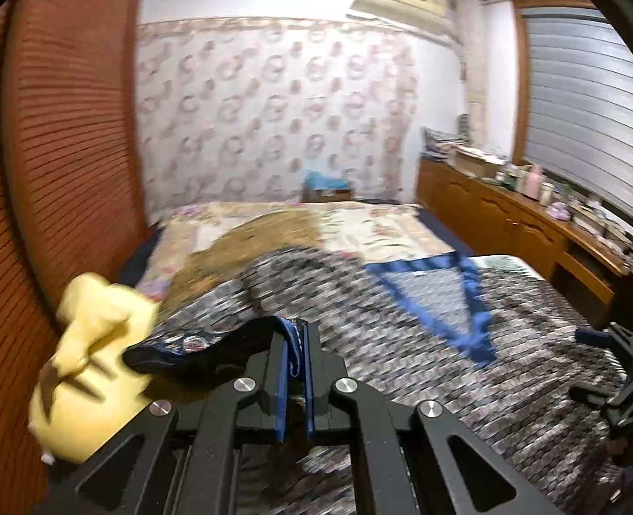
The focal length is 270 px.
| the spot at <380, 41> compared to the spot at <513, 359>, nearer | The spot at <513, 359>. |
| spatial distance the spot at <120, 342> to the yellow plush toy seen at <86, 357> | 8 centimetres. |
